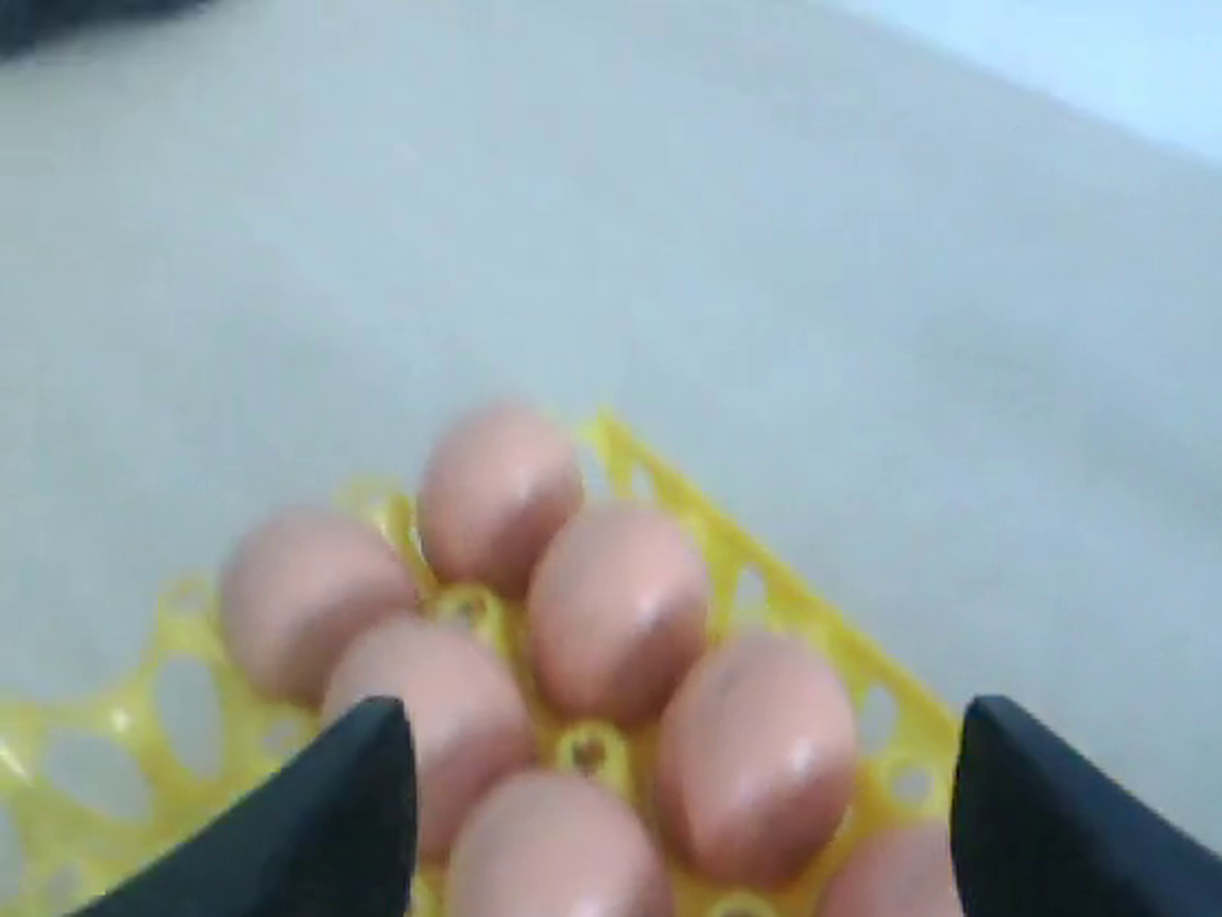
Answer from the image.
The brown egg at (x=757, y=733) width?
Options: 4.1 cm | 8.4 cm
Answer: 4.1 cm
